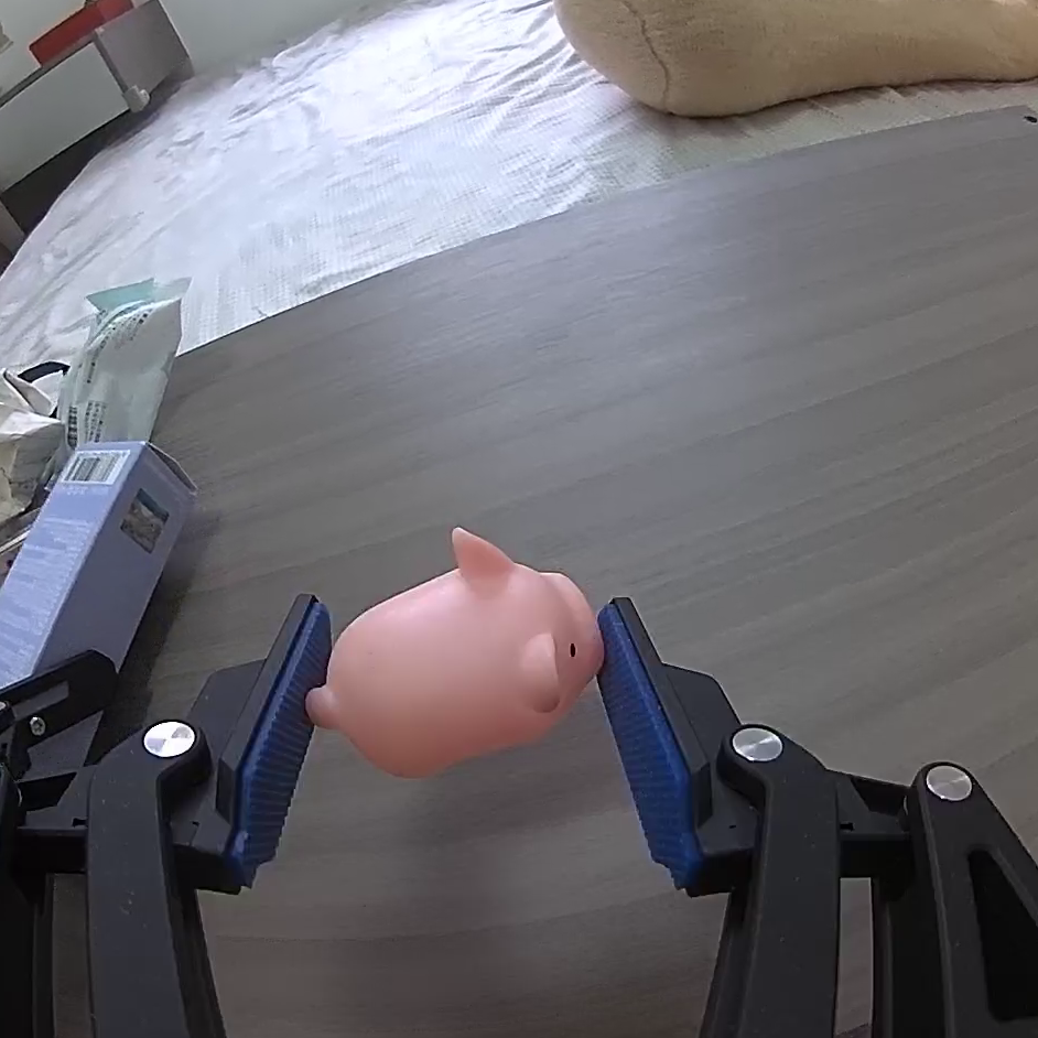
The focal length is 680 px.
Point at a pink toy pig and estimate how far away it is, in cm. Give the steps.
Location: (472, 661)
Edge pixels: (393, 596), (523, 742)
Span in pixels = sqrt((523 - 393)^2 + (742 - 596)^2) = 195 px
True span: about 3.2 cm
Depth = focal length * true span / span in pixels = 680 * 3.2 / 195 = 11.2 cm
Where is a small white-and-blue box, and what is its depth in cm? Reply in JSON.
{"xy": [86, 572], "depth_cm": 18.1}
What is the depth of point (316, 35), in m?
1.287
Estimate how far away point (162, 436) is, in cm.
28.8
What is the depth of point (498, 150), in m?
0.584
